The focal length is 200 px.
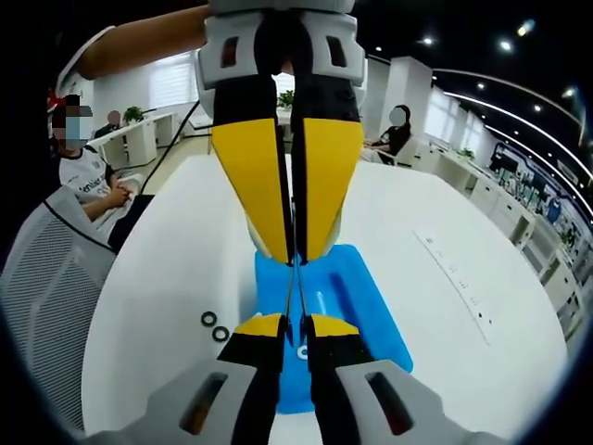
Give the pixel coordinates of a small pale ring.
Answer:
(303,353)

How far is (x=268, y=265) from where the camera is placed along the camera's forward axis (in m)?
0.216

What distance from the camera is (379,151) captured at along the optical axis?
1.931 metres

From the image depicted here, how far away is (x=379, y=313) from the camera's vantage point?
0.167 m

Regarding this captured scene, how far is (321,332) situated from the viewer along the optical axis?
0.081 metres

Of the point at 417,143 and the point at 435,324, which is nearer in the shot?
the point at 435,324

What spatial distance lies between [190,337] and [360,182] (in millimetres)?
546

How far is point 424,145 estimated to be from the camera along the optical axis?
2.555 metres

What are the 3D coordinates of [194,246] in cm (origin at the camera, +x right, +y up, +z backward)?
(-15.9, -3.0, -26.8)

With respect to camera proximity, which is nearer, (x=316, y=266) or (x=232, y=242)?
(x=316, y=266)

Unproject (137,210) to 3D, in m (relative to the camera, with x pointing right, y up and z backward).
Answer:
(-0.670, 0.064, -0.612)

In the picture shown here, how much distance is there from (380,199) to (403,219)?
8.8 centimetres

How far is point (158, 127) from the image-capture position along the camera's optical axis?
284.4 centimetres

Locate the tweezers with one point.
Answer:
(304,295)

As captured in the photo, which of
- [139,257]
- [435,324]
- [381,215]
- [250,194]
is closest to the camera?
[250,194]

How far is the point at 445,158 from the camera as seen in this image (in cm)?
212.0

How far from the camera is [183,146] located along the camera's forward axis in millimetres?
3225

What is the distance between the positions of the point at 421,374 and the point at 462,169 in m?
3.220

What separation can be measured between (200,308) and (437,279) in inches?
14.25
